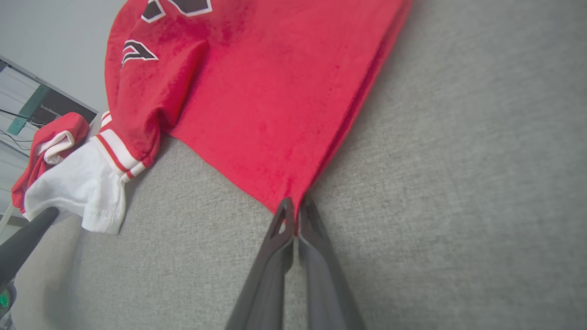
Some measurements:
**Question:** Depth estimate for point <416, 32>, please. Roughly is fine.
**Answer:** 3 in

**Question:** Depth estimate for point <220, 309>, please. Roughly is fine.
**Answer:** 3 in

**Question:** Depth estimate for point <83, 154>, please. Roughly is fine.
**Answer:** 7 in

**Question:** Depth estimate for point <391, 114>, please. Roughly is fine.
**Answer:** 3 in

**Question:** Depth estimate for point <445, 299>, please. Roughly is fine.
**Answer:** 2 in

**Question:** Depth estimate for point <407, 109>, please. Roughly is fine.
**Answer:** 3 in

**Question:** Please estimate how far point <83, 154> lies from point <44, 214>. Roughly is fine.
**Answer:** 3 in

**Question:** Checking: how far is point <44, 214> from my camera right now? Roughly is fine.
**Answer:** 7 in

